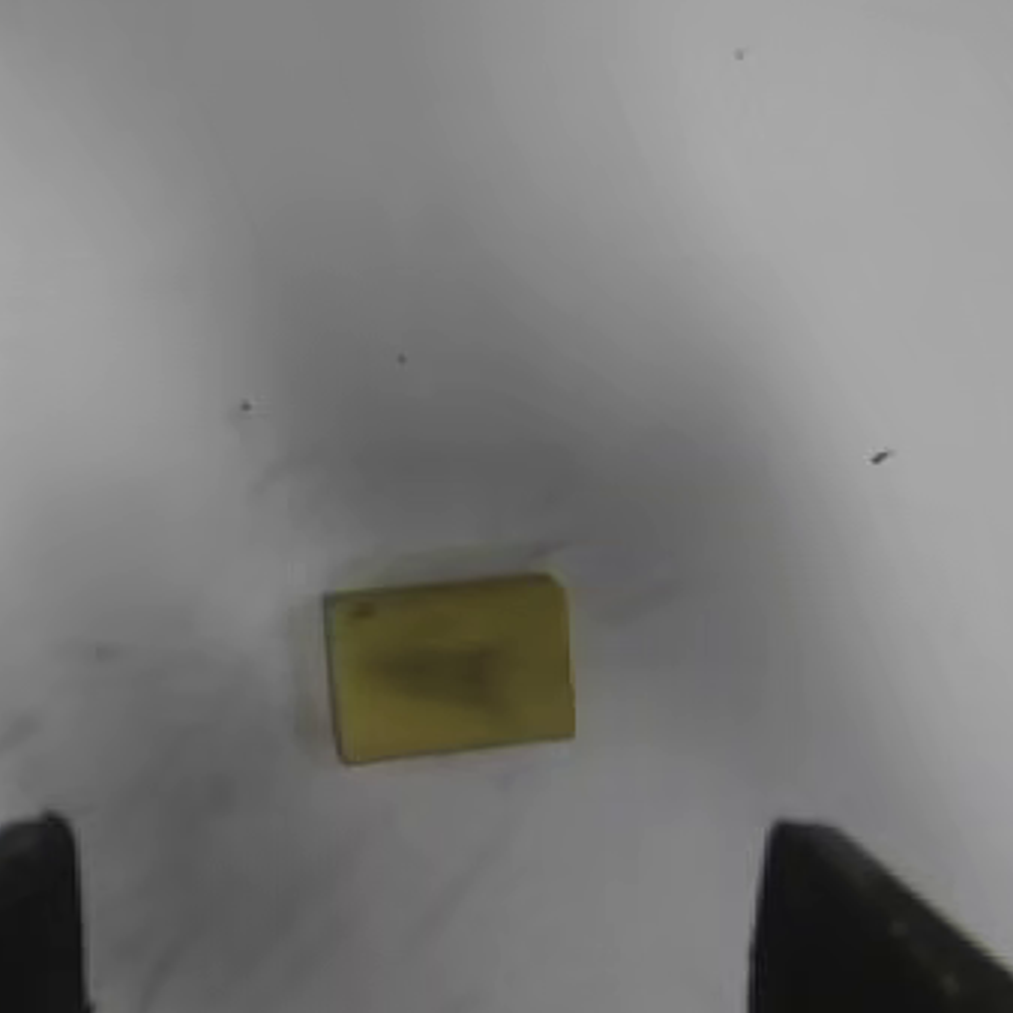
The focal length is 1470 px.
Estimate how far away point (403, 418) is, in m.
0.199
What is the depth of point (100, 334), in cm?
19.2
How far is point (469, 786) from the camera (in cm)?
20.7
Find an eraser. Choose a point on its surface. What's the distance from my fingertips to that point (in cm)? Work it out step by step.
Where the fingertips would meet: pixel (412, 918), depth ≈ 12.0 cm
Eraser: pixel (451, 669), depth ≈ 19.2 cm
Forward = object depth - fingertip depth = 19.2 - 12.0 = 7.2 cm
Right of the fingertips ≈ 0.6 cm
Down from the fingertips ≈ -1.3 cm
Straight-line distance = √(forward² + right² + down²) = √(7.2² + 0.6² + (-1.3)²) = 7.3 cm
